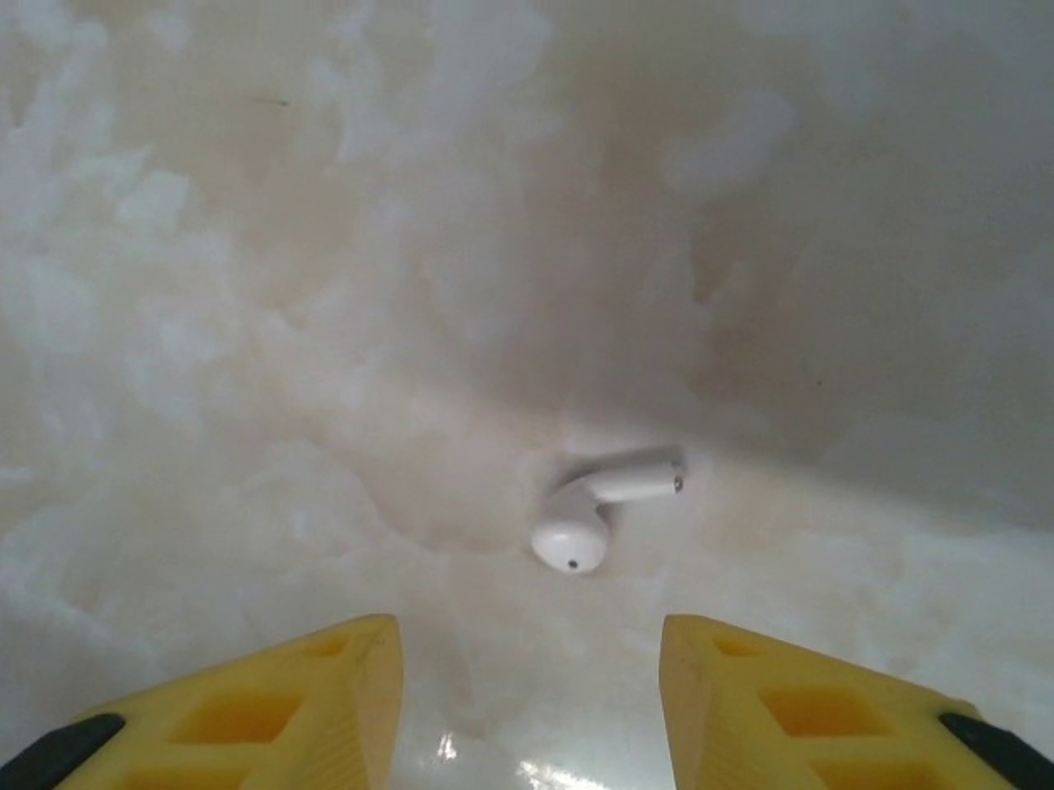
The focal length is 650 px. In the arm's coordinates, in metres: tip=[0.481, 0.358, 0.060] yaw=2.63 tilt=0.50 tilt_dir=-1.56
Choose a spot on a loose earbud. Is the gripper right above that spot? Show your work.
Loose earbud: at (572, 530)
Where the gripper would land: (579, 572)
Offset right in the picture ≈ 0.000 m
Offset up in the picture ≈ 0.009 m
Picture right, in the arm's axes = (cos(yaw), sin(yaw)) = (cos(2.63), sin(2.63)) = (-0.872, 0.490)
Picture up, in the arm's axes = (-sin(yaw), cos(yaw)) = (-0.490, -0.872)
Move = offset right * picture right + offset up * picture up = 0.000 * (-0.872, 0.490) + 0.009 * (-0.490, -0.872) = (-0.004, -0.008) m
New position = tip + move = (0.481, 0.358) + (-0.004, -0.008) = (0.477, 0.350) m
Length of the move = sqrt((-0.004)^2 + (-0.008)^2) = 0.009 m
Lined up (within 0.02 m)? 0.009 < 0.02, so yes
